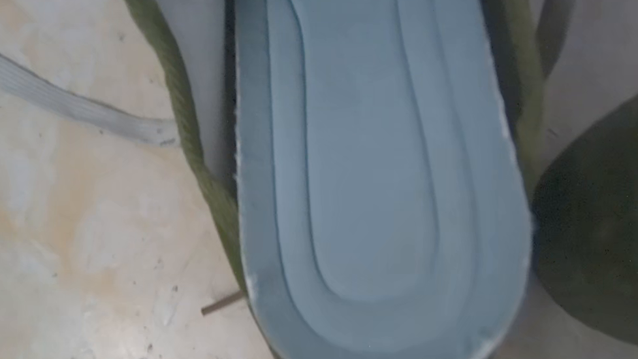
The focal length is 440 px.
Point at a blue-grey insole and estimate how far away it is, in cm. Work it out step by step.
Location: (375, 141)
Edge pixels: (235, 127), (505, 108)
Span in pixels = √((505 − 235)² + (127 − 108)²) = 271 px
Physical span ≈ 5.8 cm
Depth = focal length × physical span ÷ span in pixels = 440 × 5.8 ÷ 271 = 9.4 cm
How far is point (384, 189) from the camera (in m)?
0.096
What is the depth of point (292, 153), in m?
0.102
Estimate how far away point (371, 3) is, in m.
0.104
